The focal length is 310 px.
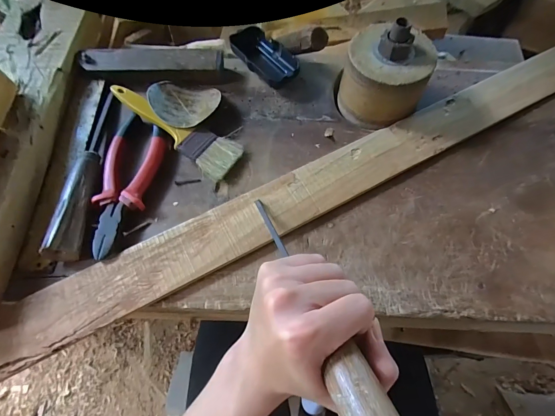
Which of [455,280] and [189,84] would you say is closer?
[455,280]

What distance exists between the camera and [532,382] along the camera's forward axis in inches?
36.53

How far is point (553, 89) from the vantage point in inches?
16.65

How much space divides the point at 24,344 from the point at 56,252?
84 millimetres

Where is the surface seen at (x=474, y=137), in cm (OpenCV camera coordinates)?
(24.8, -8.8, 39.1)

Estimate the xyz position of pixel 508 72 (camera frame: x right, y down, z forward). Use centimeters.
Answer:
(32.5, -19.1, 43.8)

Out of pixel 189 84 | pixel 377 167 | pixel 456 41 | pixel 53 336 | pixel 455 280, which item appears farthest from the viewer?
pixel 456 41

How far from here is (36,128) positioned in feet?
1.164

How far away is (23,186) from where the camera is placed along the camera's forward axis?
0.336 metres

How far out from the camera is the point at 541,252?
329 millimetres

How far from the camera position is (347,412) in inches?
6.46

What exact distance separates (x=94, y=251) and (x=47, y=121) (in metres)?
0.178

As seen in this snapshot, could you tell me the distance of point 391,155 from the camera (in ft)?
1.223

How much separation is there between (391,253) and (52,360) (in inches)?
46.62

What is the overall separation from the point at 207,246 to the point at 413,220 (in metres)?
0.226

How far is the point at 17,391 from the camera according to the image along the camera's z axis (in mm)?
1014

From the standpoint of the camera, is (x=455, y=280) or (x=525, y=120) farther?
(x=525, y=120)

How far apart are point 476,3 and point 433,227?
4.541 feet

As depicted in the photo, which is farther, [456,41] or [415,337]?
[456,41]

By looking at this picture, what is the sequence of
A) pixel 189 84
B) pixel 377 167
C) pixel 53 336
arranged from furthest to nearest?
pixel 189 84, pixel 377 167, pixel 53 336

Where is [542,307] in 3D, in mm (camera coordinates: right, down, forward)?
(261, 98, 306)

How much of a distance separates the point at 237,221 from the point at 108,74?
0.283 m

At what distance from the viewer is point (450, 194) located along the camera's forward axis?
0.360 m
